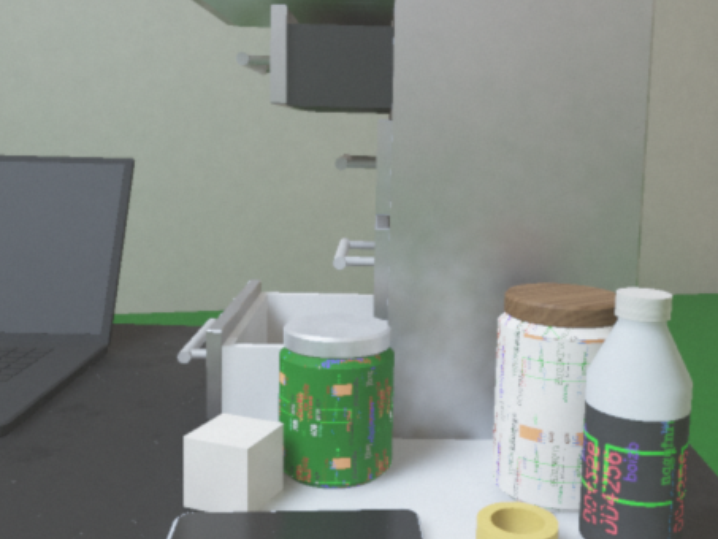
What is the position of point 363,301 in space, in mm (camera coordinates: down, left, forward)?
(34, -6, 848)

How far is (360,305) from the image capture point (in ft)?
2.786

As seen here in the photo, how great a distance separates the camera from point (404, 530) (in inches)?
18.99

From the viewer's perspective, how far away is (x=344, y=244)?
75.2 cm

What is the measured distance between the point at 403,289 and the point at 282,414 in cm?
13.7

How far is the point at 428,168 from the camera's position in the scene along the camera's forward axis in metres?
0.605

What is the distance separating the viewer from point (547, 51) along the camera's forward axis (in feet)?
1.925

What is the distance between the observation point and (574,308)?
1.626 feet

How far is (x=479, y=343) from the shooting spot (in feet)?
2.060

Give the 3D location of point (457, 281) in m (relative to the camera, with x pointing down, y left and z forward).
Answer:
(0.009, -0.078, 0.620)

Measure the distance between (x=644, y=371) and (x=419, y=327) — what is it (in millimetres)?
230

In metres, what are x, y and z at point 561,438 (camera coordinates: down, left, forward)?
(0.108, -0.130, 0.507)

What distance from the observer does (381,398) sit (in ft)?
1.811

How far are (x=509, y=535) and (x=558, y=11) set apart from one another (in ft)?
1.229

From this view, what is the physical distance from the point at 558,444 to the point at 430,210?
0.202 metres

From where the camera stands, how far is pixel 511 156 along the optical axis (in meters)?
0.601
